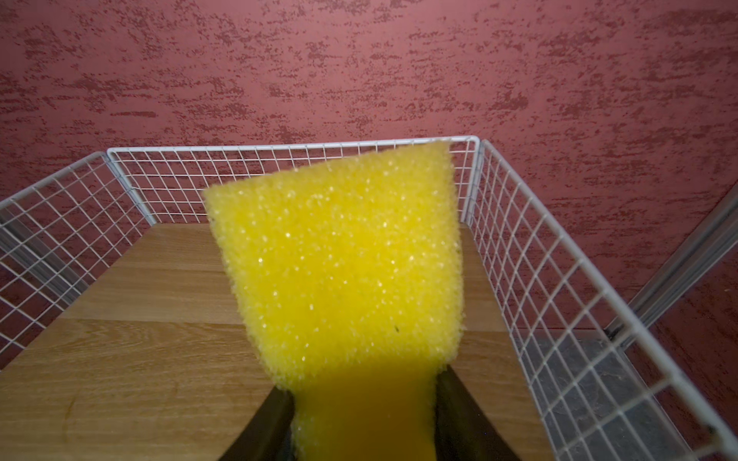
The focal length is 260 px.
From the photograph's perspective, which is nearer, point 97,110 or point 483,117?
point 483,117

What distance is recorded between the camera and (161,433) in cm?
12.1

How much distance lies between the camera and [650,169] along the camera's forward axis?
14.13 inches

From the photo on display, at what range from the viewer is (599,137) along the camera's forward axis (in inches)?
13.12

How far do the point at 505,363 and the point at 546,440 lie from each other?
0.102ft

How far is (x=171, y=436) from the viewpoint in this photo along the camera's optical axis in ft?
0.394

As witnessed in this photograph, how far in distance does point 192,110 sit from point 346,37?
0.704 feet

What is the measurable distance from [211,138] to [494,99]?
368 millimetres

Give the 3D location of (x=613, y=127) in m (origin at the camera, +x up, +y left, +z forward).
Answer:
(0.114, -0.314, 0.326)

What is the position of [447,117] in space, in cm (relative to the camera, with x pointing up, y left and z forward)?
(12.4, -10.3, 32.2)

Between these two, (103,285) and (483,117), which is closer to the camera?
(103,285)

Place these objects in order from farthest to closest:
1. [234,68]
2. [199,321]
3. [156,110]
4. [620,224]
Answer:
[620,224]
[156,110]
[234,68]
[199,321]

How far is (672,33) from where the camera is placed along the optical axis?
267 mm

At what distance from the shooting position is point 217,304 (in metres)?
0.175

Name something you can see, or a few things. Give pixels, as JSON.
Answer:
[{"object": "yellow sponge", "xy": [339, 259]}]

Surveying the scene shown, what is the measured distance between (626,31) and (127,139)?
61.7 centimetres

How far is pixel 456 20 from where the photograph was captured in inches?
10.38

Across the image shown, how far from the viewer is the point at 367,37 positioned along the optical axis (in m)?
0.275
